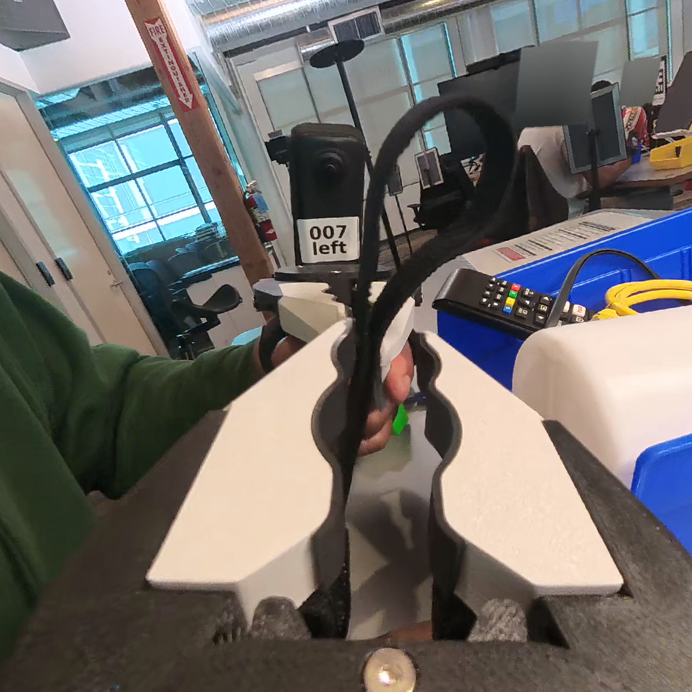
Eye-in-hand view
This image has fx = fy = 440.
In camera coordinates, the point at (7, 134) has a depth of 3447 mm.
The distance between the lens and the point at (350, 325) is 129 mm.
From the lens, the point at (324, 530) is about 70 mm away.
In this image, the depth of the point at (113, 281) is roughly 4155 mm.
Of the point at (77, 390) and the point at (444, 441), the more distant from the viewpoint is the point at (77, 390).
